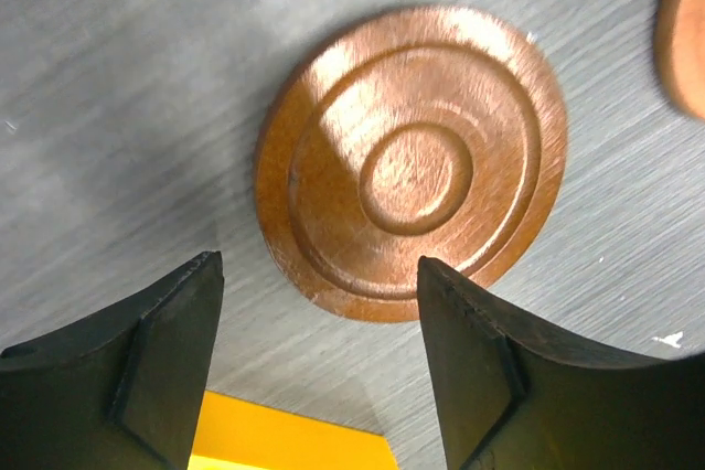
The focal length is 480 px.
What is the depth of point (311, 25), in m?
0.14
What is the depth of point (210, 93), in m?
0.14
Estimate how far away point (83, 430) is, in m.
0.07
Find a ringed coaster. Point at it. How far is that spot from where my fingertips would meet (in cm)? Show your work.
Where the fingertips would meet: pixel (318, 265), depth: about 14.9 cm
Ringed coaster: pixel (413, 141), depth: about 15.6 cm
Ahead = object depth - fingertip depth = 15.6 - 14.9 = 0.7 cm
Right of the fingertips: about 3.1 cm
Down from the fingertips: about -4.0 cm
Total distance = sqrt(ahead^2 + right^2 + down^2) = sqrt(0.7^2 + 3.1^2 + (-4.0)^2) = 5.1 cm
